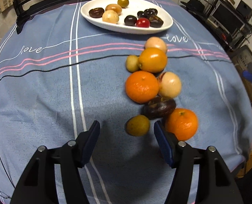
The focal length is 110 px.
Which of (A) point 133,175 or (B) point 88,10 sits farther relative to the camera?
(B) point 88,10

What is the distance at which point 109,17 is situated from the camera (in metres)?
0.175

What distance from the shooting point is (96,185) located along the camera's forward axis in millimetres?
105

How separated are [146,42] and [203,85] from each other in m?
0.148

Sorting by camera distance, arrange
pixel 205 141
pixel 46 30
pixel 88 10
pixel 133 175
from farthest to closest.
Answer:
pixel 88 10 → pixel 46 30 → pixel 205 141 → pixel 133 175

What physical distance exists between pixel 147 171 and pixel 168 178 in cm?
3.6

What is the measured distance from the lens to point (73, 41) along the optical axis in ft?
0.597

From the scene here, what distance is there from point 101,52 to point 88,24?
11.1cm

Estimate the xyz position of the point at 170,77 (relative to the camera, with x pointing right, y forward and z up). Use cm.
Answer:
(6.1, 13.9, 3.2)

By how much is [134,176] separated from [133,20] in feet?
0.947

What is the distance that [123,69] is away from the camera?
0.571 ft

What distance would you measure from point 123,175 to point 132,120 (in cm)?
7.3

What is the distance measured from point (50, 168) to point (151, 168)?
11.8 centimetres

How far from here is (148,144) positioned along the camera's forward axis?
0.447 feet

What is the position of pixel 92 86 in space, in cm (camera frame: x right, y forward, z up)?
(-5.1, 15.7, 2.3)

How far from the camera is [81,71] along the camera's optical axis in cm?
16.3

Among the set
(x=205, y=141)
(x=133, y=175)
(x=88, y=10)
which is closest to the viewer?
(x=133, y=175)

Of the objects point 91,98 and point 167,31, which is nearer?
point 91,98

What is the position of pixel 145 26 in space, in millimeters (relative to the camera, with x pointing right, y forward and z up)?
(44, 194, 165)

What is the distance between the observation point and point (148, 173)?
0.391ft

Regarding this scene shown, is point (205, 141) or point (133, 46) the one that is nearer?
point (205, 141)

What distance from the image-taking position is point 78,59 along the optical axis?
168 millimetres

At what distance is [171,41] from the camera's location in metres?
0.222
